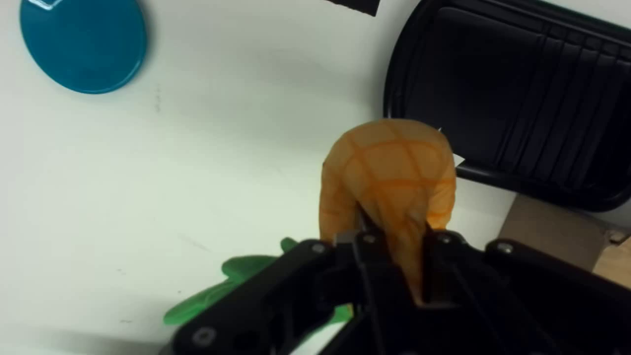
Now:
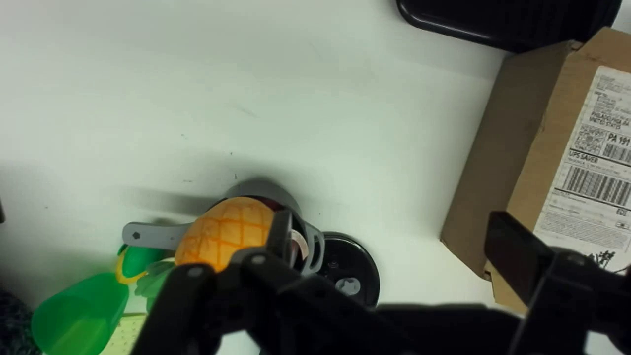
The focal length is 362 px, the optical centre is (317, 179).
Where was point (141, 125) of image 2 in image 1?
[67, 258]
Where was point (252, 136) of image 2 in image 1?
[203, 273]
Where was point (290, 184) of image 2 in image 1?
hidden
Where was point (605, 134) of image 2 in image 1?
out of view
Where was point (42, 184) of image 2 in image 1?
out of view
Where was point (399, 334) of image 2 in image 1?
on the gripper
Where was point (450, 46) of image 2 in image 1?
hidden
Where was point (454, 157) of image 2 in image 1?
hidden
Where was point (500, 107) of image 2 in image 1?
hidden
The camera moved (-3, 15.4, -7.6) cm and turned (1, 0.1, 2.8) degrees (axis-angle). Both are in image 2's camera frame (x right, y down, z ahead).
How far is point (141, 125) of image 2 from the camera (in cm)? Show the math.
In image 1: (67, 258)
Lens distortion: small
Corrected for the turn = (67, 258) rotated by (-1, -0.1, -2.8) degrees = (69, 277)
Parallax in y = 277 − 125 = 152 px
Pixels from centre = 277 − 179 = 98 px
Depth = (focal length × move down − pixels from centre × move ahead) ÷ parallax = (362 × 15.4 − 98 × (-7.6)) ÷ 152 = (5574.8 − (-744.8)) ÷ 152 = 6319.6 ÷ 152 = 41.6 cm
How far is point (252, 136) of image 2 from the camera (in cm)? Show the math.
In image 1: (203, 273)
Lens distortion: small
Corrected for the turn = (203, 273) rotated by (-1, -0.1, -2.8) degrees = (207, 285)
Parallax in y = 285 − 136 = 149 px
Pixels from centre = 285 − 179 = 106 px
Depth = (focal length × move down − pixels from centre × move ahead) ÷ parallax = (362 × 15.4 − 106 × (-7.6)) ÷ 149 = (5574.8 − (-805.6)) ÷ 149 = 6380.4 ÷ 149 = 42.8 cm
